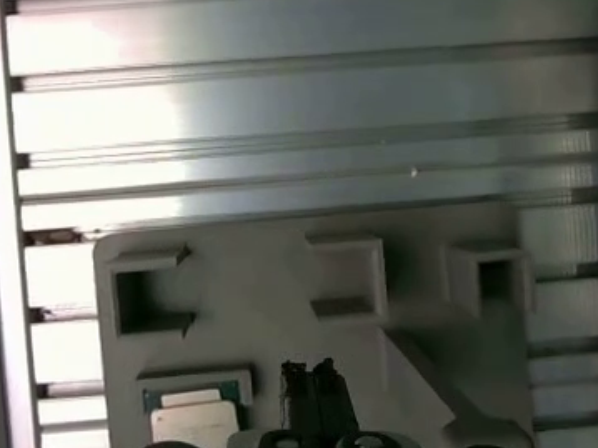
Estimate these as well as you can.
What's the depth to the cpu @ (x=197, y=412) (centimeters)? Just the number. 32.6
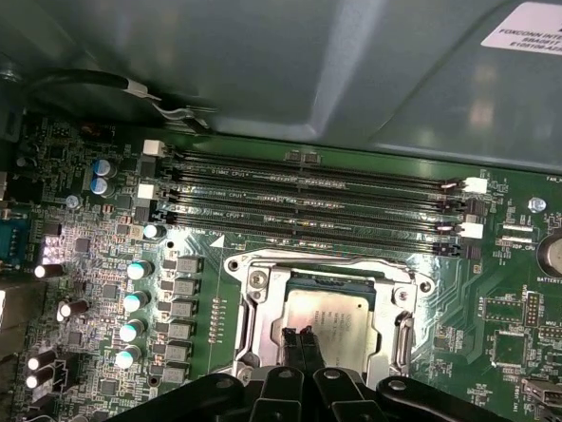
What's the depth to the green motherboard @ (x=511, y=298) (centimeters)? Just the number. 18.6
